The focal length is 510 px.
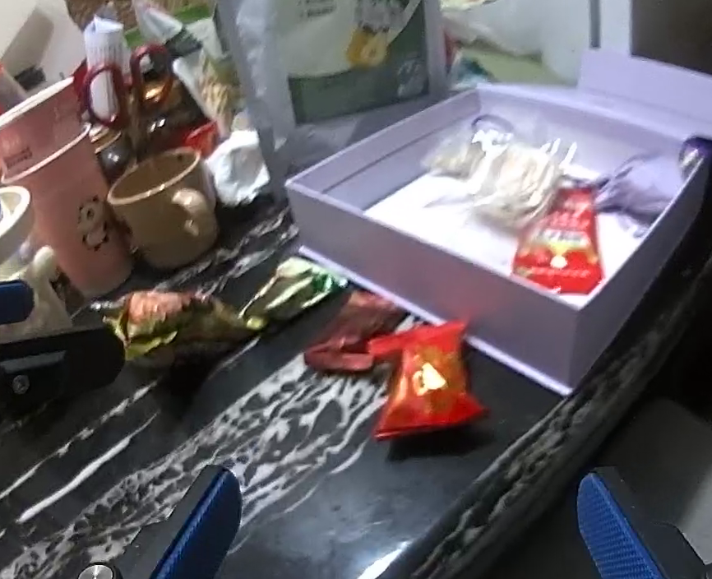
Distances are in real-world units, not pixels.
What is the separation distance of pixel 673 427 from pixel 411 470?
41.7cm

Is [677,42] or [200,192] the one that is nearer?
[200,192]

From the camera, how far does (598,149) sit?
37.0cm

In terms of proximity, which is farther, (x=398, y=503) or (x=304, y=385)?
(x=304, y=385)

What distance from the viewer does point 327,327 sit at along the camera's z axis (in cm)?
29.8

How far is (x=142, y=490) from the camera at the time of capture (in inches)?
9.59

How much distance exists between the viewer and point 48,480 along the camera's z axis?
259mm

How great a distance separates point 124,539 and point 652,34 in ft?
2.41

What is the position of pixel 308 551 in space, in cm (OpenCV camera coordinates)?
(-2.3, 11.5, 20.2)

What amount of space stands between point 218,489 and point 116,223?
1.151 ft

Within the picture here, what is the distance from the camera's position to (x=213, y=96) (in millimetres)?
492

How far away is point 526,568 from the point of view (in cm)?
39.9

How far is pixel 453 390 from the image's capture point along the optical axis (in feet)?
0.73

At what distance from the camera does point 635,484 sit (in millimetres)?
434

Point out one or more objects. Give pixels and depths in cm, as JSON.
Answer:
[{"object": "bright red packet", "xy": [428, 383], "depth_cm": 22.6}, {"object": "green packet", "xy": [298, 292], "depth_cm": 31.5}, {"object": "orange-gold packet", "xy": [166, 316], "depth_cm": 27.2}, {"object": "lavender box", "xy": [444, 271], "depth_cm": 25.9}]

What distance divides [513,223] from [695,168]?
5.32 inches

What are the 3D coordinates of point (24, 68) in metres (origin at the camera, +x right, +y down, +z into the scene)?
(-0.486, -0.326, 0.569)

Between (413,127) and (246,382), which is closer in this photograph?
(246,382)
